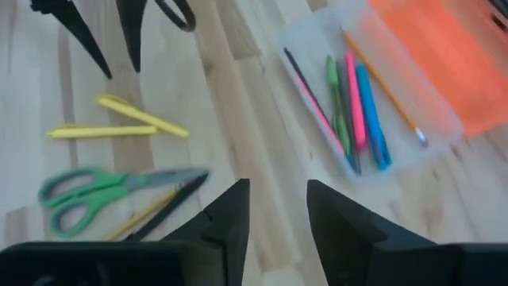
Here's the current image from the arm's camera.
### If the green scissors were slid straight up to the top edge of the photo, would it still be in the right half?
No

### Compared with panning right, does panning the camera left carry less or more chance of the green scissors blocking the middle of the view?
More

